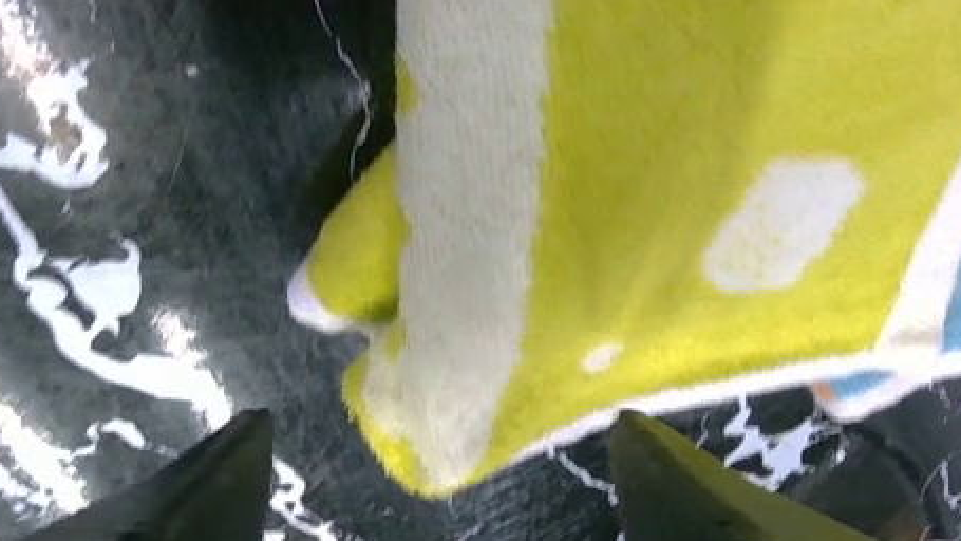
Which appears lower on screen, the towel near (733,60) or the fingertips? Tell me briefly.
The fingertips are lower in the 2D image.
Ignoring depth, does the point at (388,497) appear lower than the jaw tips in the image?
Yes.
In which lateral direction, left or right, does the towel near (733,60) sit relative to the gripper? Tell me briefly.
Confirmed: right.
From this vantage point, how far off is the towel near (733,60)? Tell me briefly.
11.3 cm.
